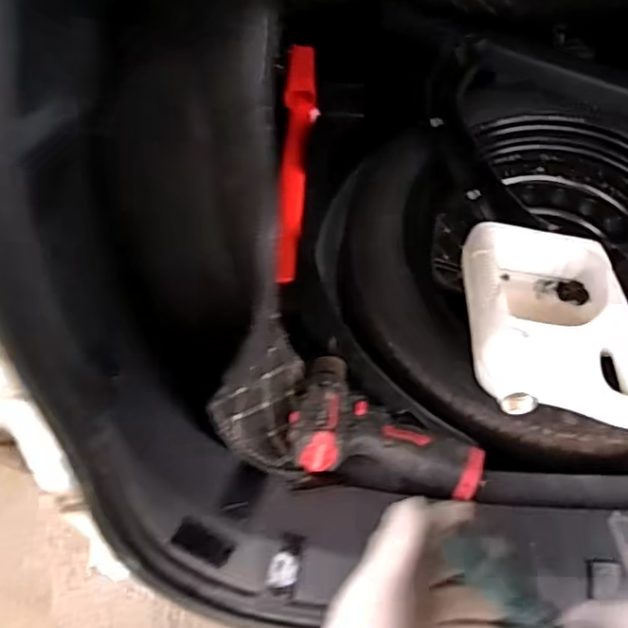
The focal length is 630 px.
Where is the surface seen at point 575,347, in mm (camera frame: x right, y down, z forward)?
(312, 39, 717)

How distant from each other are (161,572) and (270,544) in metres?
0.101

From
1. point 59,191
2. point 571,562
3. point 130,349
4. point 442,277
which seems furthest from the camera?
point 442,277

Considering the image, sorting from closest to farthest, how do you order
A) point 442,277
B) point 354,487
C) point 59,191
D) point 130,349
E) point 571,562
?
point 59,191 < point 130,349 < point 571,562 < point 354,487 < point 442,277

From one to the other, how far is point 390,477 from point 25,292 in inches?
16.99

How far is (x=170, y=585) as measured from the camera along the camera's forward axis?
2.042 feet

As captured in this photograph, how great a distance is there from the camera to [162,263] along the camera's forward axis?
0.658 metres

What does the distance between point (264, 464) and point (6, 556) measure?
963mm

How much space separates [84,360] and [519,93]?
0.969m

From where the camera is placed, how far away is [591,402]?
0.704 meters

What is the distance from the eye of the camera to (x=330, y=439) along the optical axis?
2.111 feet

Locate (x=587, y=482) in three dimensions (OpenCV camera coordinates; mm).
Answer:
(308, 188, 682)

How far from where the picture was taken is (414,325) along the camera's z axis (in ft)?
2.778

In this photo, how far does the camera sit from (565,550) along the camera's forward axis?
0.617 m

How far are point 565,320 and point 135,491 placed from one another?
24.96 inches

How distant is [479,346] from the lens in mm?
742

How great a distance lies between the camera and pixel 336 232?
1.053 metres

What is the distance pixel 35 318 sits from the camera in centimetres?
41.1

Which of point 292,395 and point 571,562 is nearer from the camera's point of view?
point 571,562

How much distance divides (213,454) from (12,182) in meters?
0.368

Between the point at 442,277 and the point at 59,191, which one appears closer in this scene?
the point at 59,191

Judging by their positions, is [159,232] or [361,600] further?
[159,232]

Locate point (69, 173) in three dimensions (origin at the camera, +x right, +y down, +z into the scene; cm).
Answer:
(-14.8, -8.8, 40.9)
